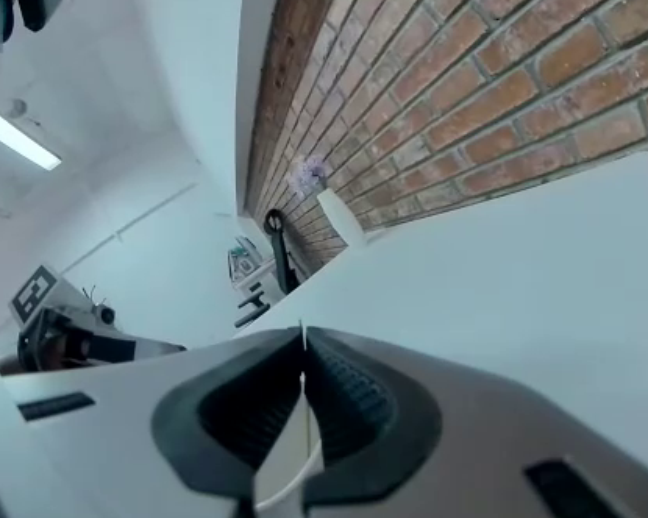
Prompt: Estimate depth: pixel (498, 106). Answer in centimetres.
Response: It's about 29.1 centimetres away.

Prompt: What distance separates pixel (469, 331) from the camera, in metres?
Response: Its depth is about 0.239 metres.

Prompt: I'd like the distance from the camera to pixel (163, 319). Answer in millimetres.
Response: Roughly 2578 millimetres.

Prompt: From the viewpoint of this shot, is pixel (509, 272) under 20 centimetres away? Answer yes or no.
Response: no

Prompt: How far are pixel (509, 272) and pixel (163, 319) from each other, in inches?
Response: Roughly 129.3 inches in a straight line.

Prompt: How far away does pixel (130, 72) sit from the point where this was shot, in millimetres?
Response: 1431 millimetres, roughly.

